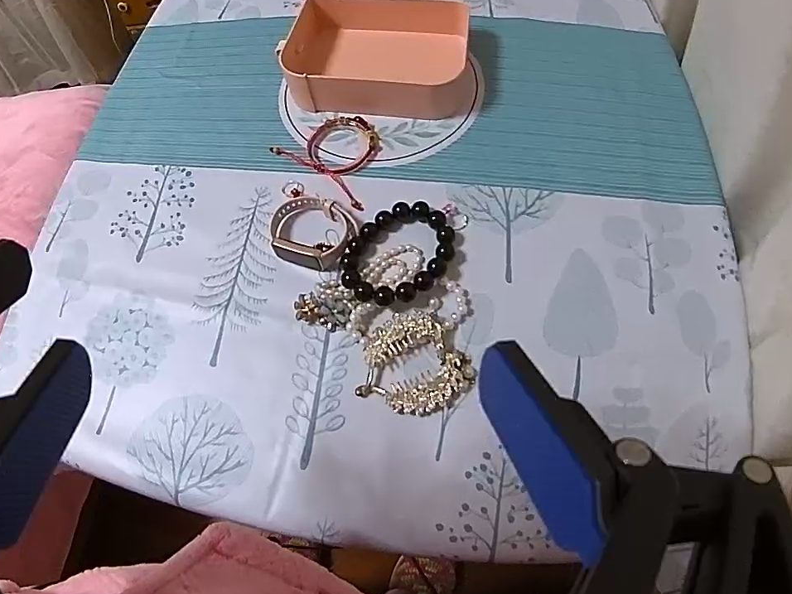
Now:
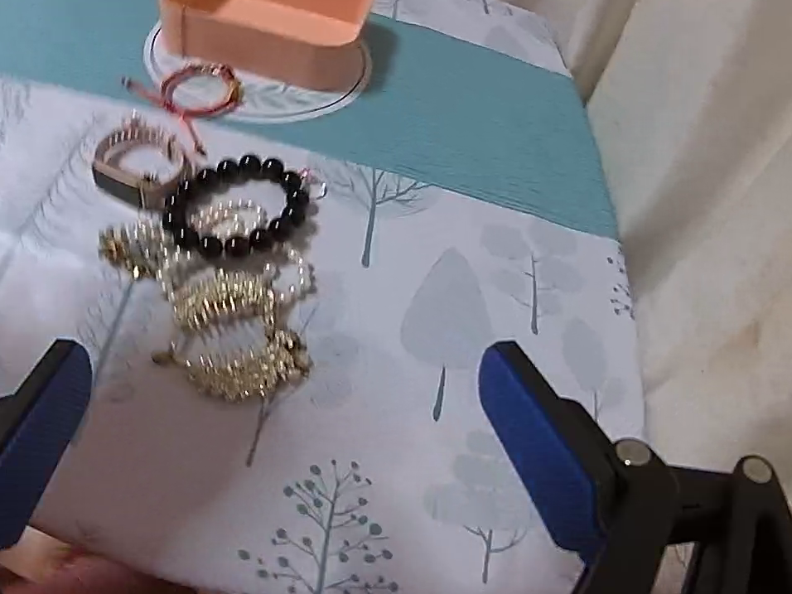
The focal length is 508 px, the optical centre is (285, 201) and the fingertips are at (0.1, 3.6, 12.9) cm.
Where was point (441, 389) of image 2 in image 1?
[578, 375]
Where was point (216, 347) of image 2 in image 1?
[402, 374]
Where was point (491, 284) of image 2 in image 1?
[613, 274]
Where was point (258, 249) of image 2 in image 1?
[422, 289]
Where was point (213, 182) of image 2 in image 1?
[374, 234]
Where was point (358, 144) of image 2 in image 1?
[485, 166]
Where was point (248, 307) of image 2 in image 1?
[422, 338]
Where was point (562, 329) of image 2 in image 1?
[675, 304]
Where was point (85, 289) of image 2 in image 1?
[291, 346]
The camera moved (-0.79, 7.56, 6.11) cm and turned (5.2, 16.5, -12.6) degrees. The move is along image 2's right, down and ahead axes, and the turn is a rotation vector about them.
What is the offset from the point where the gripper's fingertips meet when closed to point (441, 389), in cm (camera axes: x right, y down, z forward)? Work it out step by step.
In image 1: (578, 375)
Lens distortion: too large to triangulate
Depth ≈ 26.2 cm
Right of the camera ≈ 8.8 cm
Down from the camera ≈ 10.6 cm
Offset = (right, down, depth) - fingertips = (8.8, 10.6, 26.2) - (0.1, 3.6, 12.9) = (8.7, 7.0, 13.3) cm
Between the fingers? no
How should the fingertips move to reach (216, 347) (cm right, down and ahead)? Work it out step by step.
In image 1: (402, 374)
Lens distortion: too large to triangulate
Depth ≈ 26.5 cm
Right of the camera ≈ -3.8 cm
Down from the camera ≈ 7.9 cm
Offset = (right, down, depth) - fingertips = (-3.8, 7.9, 26.5) - (0.1, 3.6, 12.9) = (-3.9, 4.3, 13.6) cm
Between the fingers? no
